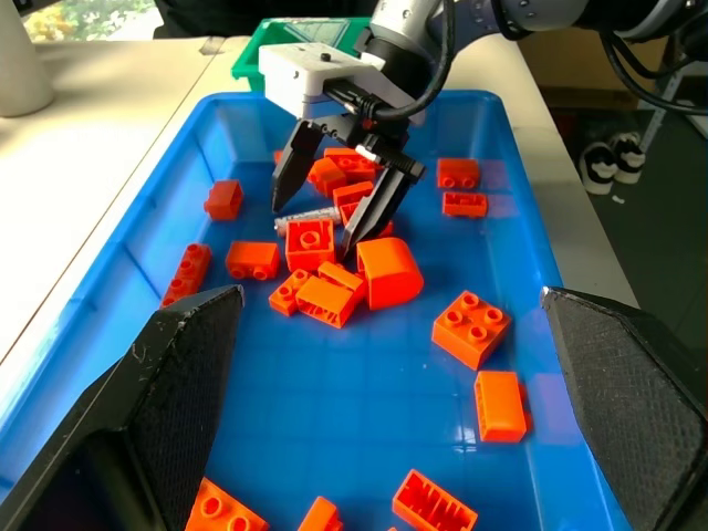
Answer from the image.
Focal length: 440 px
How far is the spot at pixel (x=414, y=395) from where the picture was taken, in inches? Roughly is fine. About 9 in
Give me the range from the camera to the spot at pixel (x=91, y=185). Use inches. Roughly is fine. About 14 in
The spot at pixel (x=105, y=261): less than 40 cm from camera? Yes
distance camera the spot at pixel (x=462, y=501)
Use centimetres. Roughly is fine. About 19 cm
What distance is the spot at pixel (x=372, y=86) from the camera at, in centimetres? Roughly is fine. About 24 cm
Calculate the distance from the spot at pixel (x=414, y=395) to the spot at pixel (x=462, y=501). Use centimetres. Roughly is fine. About 5 cm
